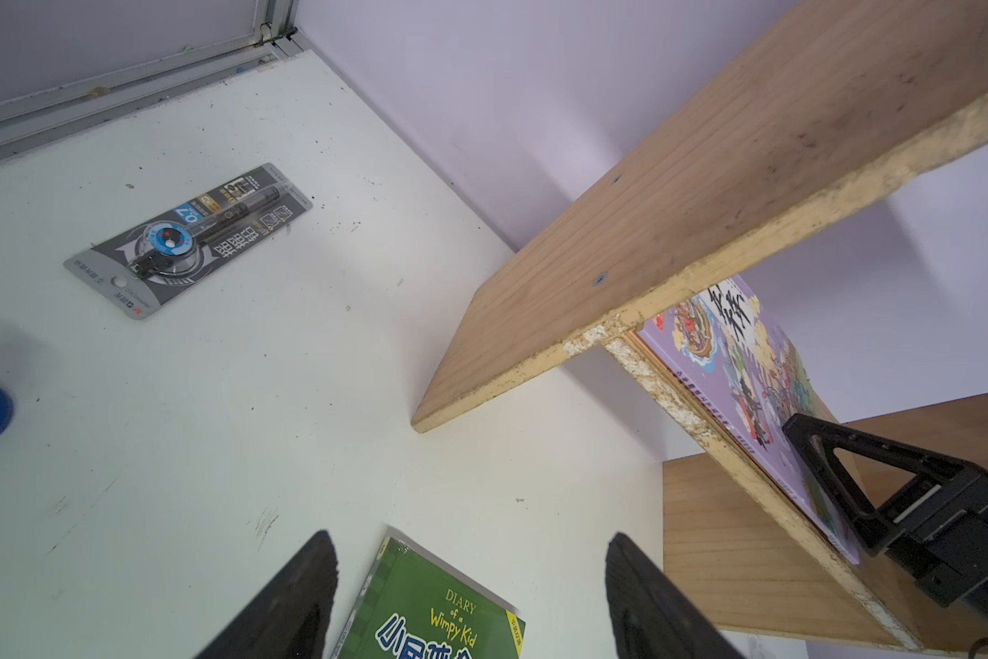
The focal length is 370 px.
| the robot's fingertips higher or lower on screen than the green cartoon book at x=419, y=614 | higher |
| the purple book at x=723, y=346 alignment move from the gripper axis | 179 mm right; 35 mm down |
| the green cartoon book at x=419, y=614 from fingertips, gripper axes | 39 mm left; 210 mm down; 97 mm forward |
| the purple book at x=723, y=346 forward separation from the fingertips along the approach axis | 168 mm |
